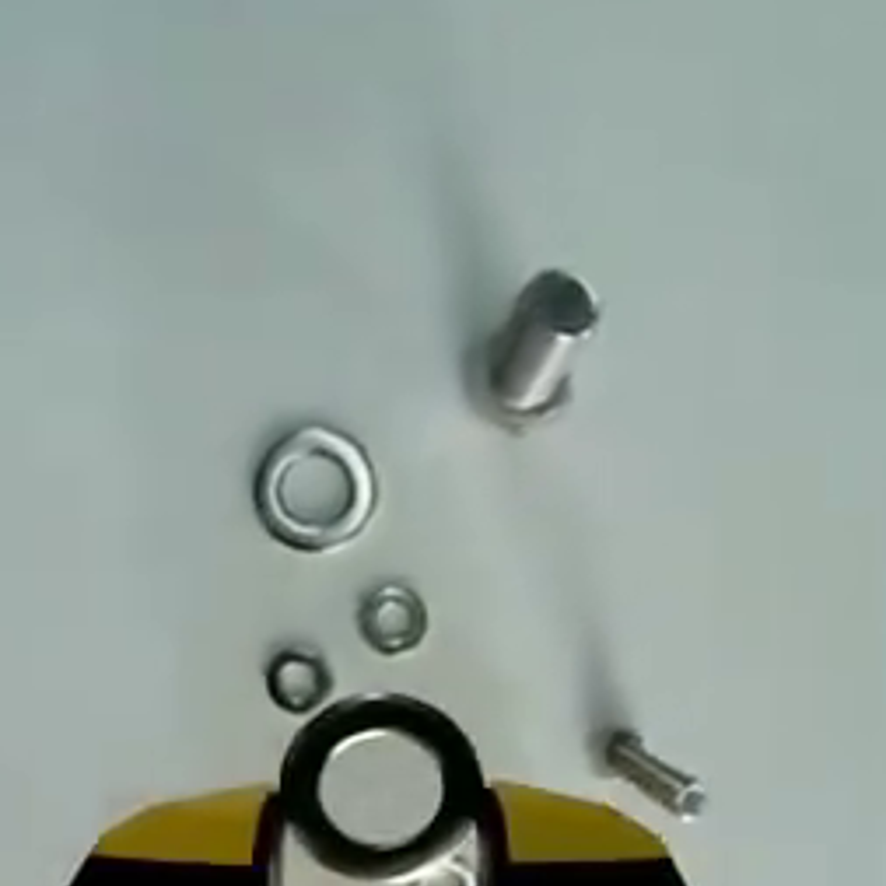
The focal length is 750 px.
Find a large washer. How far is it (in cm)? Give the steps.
Position in the image: (313, 485)
Edges: (316, 425), (316, 551)
Apparent size = 551 − 425 = 126 px
Physical size ≈ 3.8 cm
Depth = focal length × physical size ÷ apparent size = 750 × 3.8 ÷ 126 = 22.6 cm
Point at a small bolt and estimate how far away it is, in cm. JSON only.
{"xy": [656, 775], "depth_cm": 16.4}
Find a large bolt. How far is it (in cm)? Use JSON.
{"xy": [541, 337], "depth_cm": 16.6}
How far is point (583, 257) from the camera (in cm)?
23.2
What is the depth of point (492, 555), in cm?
21.8
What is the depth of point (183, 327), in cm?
23.5
